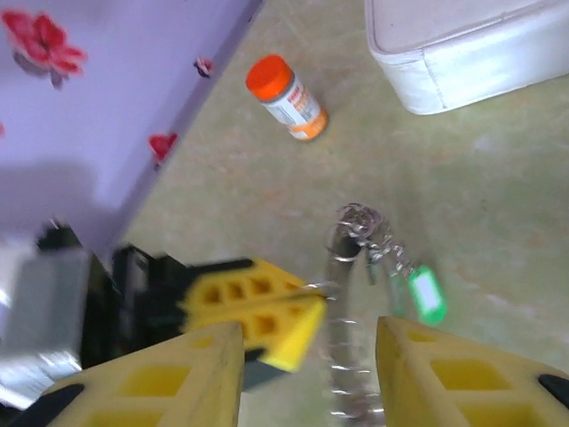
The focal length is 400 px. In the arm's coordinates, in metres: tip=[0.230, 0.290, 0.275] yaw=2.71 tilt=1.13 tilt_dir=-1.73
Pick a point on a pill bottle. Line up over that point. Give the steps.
Pill bottle: at (271, 81)
Where the gripper would land: (495, 419)
Offset right in the image ≈ -0.122 m
Offset up in the image ≈ 0.316 m
Image right, in the arm's axes = (cos(yaw), sin(yaw)) = (cos(2.71), sin(2.71)) = (-0.908, 0.418)
Image up, in the arm's axes = (-sin(yaw), cos(yaw)) = (-0.418, -0.908)
Move = offset right × image right + offset up × image up = -0.122 × (-0.908, 0.418) + 0.316 × (-0.418, -0.908) = (-0.021, -0.338) m
Target = tip + move = (0.230, 0.290) + (-0.021, -0.338) = (0.209, -0.048) m
Length of the move = √((-0.021)² + (-0.338)²) = 0.339 m
Lined up to begin with (within 0.02 m)? 0.339 ≥ 0.02, so no
